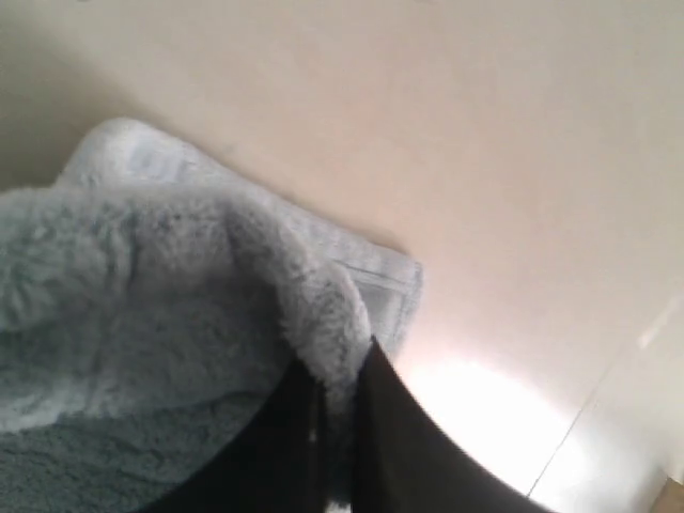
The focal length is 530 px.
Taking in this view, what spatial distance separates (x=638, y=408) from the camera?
632mm

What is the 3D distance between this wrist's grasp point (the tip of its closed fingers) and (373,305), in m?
0.18

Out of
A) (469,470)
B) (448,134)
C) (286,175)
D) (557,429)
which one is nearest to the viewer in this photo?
(469,470)

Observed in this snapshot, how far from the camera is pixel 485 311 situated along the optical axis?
0.37m

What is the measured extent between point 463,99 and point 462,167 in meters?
0.04

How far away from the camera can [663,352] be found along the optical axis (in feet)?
2.05

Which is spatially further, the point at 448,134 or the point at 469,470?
the point at 448,134

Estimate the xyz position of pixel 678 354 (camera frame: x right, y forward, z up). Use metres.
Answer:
(0.421, 0.662, -0.148)

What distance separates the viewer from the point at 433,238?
1.020 ft

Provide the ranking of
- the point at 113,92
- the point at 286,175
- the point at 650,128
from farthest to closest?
the point at 650,128, the point at 286,175, the point at 113,92

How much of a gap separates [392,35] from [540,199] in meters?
0.18

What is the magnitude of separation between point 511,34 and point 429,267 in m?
0.14

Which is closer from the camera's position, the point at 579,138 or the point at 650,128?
the point at 579,138

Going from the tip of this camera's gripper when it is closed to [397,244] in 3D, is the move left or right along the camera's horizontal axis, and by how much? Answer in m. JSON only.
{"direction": "right", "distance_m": 0.032}

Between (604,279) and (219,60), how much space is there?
40.6 centimetres

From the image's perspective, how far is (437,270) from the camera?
324mm

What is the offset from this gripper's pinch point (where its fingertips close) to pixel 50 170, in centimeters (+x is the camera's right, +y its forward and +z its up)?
(-9.6, 5.8, 5.4)

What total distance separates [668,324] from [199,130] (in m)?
0.61

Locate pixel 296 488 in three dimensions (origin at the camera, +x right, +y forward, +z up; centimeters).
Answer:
(-0.5, 6.3, -3.0)

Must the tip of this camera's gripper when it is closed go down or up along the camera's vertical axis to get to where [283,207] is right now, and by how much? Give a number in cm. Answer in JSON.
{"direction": "up", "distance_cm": 4.4}

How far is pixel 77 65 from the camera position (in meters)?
0.17

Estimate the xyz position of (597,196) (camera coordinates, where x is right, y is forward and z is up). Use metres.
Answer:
(0.201, 0.414, 0.031)

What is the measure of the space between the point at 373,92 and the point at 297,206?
0.213ft

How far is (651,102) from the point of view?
0.42m

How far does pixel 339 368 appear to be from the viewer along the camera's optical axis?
0.10 meters

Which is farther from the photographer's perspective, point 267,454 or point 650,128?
point 650,128

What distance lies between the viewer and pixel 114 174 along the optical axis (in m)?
0.18
